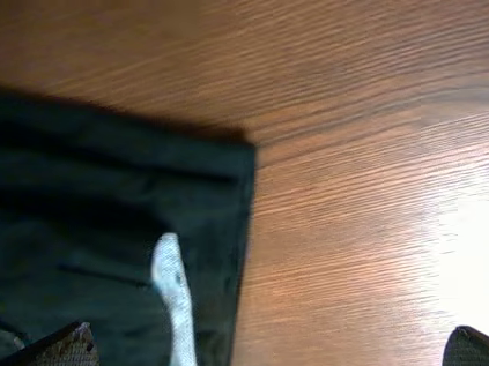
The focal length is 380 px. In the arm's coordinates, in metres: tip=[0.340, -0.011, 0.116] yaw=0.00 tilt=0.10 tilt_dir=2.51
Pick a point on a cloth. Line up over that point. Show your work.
Cloth: at (65, 231)
Spot straight below the gripper: (289, 187)
Gap right in the picture ≈ -0.142 m
Gap up in the picture ≈ -0.034 m
Picture right, in the arm's axes = (cos(yaw), sin(yaw)) = (cos(0.00), sin(0.00)) = (1.000, 0.000)
Picture up, in the arm's axes = (-sin(yaw), cos(yaw)) = (0.000, 1.000)
Move = gap right * picture right + gap up * picture up = -0.142 * (1.000, 0.000) + (-0.034) * (0.000, 1.000) = (-0.142, -0.034) m
Goal = tip + move = (0.340, -0.011) + (-0.142, -0.034) = (0.198, -0.045) m
Length of the move = sqrt((-0.142)^2 + (-0.034)^2) = 0.146 m
Lined up before the move (within 0.02 m)? 0.146 >= 0.02, so no
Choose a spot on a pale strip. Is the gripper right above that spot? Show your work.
Pale strip: at (175, 312)
Spot straight below the gripper: (289, 187)
Gap right in the picture ≈ -0.076 m
Gap up in the picture ≈ -0.092 m
Picture right, in the arm's axes = (cos(yaw), sin(yaw)) = (cos(0.00), sin(0.00)) = (1.000, 0.000)
Picture up, in the arm's axes = (-sin(yaw), cos(yaw)) = (0.000, 1.000)
Move = gap right * picture right + gap up * picture up = -0.076 * (1.000, 0.000) + (-0.092) * (0.000, 1.000) = (-0.076, -0.092) m
Goal = tip + move = (0.340, -0.011) + (-0.076, -0.092) = (0.264, -0.103) m
Length of the move = sqrt((-0.076)^2 + (-0.092)^2) = 0.119 m
Lined up (within 0.02 m)? 0.119 >= 0.02, so no
